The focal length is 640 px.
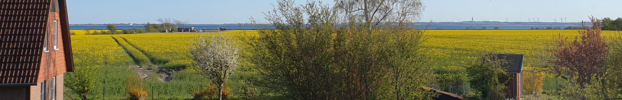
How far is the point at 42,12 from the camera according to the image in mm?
15517

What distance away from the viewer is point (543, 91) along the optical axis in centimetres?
2736

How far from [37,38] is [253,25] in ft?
17.5

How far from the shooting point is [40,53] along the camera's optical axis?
14.8 m

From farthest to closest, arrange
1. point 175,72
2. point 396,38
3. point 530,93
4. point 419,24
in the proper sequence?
point 175,72, point 419,24, point 530,93, point 396,38

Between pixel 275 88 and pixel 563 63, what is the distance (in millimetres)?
12848

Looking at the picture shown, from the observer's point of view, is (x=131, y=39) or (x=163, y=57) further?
(x=131, y=39)

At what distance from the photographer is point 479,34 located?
64.4 m

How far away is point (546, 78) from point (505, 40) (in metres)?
21.6

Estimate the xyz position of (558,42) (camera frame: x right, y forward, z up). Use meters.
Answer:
(10.28, 25.87, 0.29)

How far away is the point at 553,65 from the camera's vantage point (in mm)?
26922

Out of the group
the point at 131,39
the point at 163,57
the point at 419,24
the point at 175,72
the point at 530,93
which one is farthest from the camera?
the point at 131,39

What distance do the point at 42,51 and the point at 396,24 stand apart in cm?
1298

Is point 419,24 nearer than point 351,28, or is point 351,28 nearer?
point 351,28

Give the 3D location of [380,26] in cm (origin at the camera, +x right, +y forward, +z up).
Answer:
(265, 2412, 89)

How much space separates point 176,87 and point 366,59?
54.9ft

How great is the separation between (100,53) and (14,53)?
3285 centimetres

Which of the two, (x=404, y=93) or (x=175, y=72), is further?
(x=175, y=72)

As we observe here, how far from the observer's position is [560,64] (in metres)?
24.4

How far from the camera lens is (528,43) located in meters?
49.8

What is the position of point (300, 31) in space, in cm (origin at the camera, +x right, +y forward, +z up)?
(-25, 1657, 46)

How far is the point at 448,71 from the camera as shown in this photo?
3369 cm

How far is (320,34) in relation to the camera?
1658 centimetres
